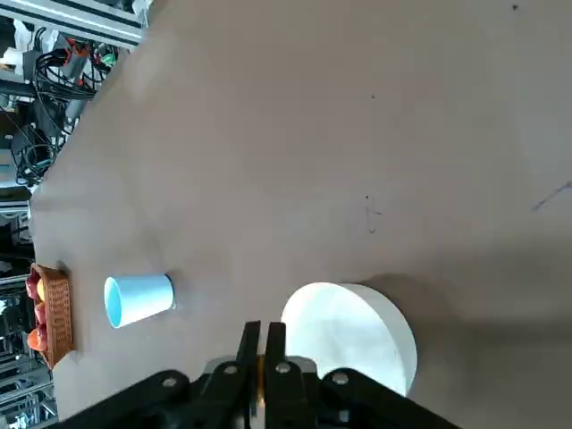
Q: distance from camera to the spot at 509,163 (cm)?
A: 21.7
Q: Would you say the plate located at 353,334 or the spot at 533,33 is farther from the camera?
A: plate located at 353,334
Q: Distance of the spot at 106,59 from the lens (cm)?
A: 65.6
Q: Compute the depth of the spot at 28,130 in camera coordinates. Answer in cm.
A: 107.4
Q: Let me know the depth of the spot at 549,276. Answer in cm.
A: 20.7
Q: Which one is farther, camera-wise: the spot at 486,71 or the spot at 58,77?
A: spot at 58,77
